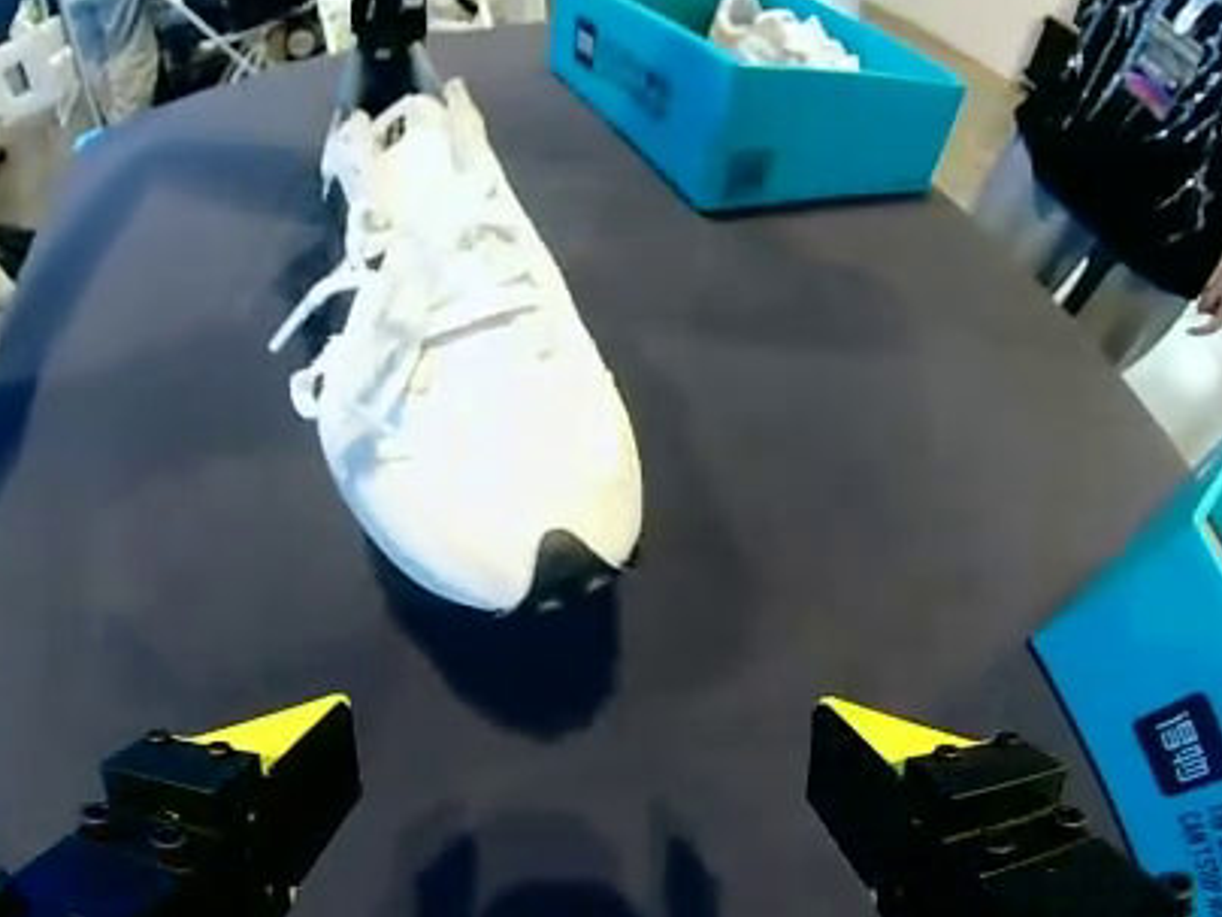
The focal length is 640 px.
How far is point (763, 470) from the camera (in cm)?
35.8
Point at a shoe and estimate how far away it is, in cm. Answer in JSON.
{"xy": [473, 428], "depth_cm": 17.7}
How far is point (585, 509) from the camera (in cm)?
17.3
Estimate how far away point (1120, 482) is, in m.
0.377
